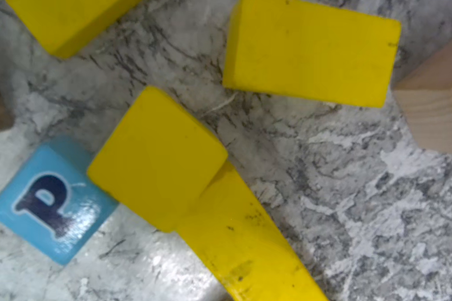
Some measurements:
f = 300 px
To close the gap between the short yellow block @ (x=155, y=157) and the blue letter tile @ (x=54, y=199) by moving only the blue letter tile @ (x=54, y=199), which way should the arm slide it in the image, right or left? right
If the photo is revealed on screen with an upward wipe, which of the blue letter tile @ (x=54, y=199) or the long yellow wooden bar @ (x=249, y=269) shows up first? the long yellow wooden bar
Reading the image line by line, starting at the top like a page of text, which of the blue letter tile @ (x=54, y=199) or the long yellow wooden bar @ (x=249, y=269) comes earlier? the blue letter tile
With the photo rotated by one half turn, is the long yellow wooden bar @ (x=249, y=269) to the left or right of the short yellow block @ (x=155, y=157)? left
Splitting the photo down the middle, which half would be safe to throw away if the blue letter tile @ (x=54, y=199) is needed, left or right? right
